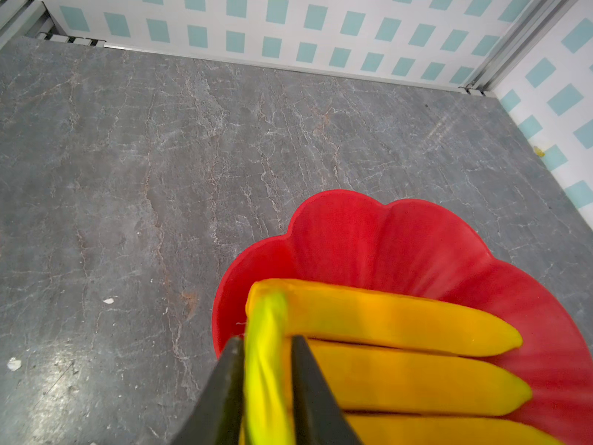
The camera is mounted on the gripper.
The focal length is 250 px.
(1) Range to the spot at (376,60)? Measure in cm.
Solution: 44.9 cm
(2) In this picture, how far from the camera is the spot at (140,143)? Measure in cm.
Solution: 23.9 cm
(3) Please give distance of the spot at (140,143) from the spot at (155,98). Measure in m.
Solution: 0.069 m
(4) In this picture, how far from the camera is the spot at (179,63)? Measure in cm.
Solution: 30.9 cm
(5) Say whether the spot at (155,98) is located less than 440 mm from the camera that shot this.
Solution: yes
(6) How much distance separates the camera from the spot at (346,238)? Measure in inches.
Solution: 8.4 in
